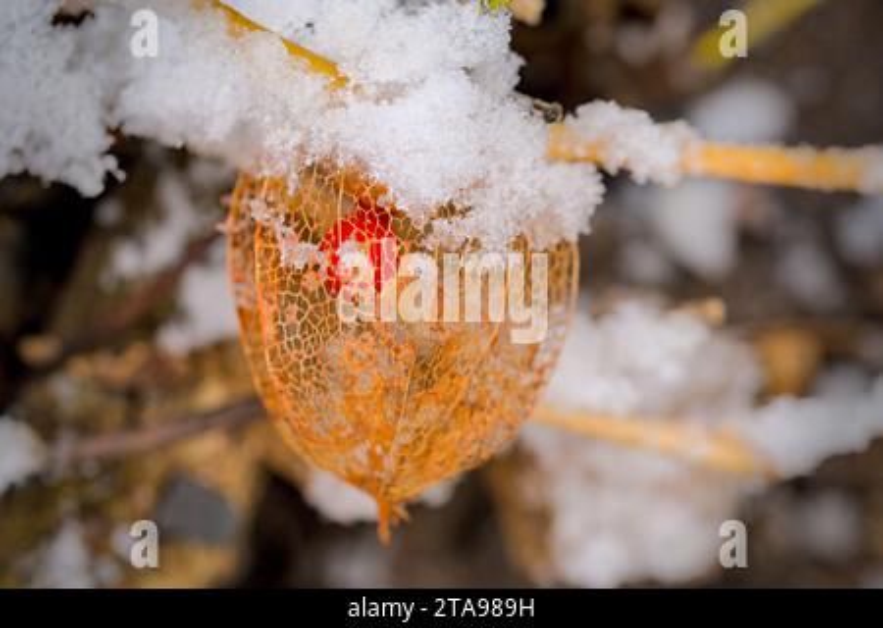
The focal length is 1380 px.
depth to the dried physalis husk at (x=377, y=358): 15.6 centimeters
measured distance the dried physalis husk at (x=377, y=358) to the red berry at (x=365, y=242): 1.3 centimeters
measured distance the surface at (x=354, y=156) to the surface at (x=283, y=169): 0.9 centimeters
distance the surface at (x=222, y=40) to the surface at (x=389, y=120): 2.4 centimeters
the surface at (x=283, y=169) depth value: 15.7 centimeters
